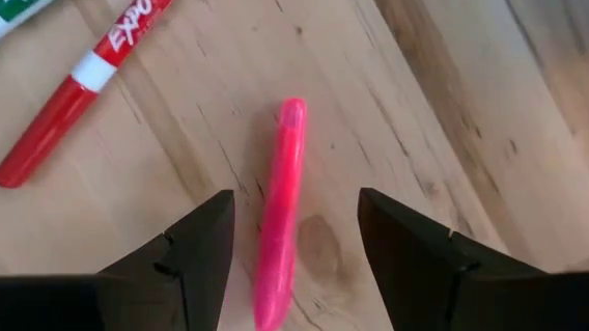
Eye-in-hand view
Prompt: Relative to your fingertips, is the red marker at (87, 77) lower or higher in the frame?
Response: The red marker at (87, 77) is higher in the frame.

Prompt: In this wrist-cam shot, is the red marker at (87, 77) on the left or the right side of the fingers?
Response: Confirmed: left.

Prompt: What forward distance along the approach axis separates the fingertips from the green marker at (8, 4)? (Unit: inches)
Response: 1.2 inches in the pointing direction.

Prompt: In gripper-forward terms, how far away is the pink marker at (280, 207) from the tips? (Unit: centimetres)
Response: About 1.3 centimetres along the axis.

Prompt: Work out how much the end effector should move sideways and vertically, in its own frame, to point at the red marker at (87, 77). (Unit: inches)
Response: It's 2.9 inches left and 1.4 inches up in the gripper's frame.

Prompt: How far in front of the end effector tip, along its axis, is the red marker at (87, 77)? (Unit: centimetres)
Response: Roughly 2.3 centimetres.

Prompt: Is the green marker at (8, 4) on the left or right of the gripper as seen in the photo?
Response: Left for the green marker at (8, 4).

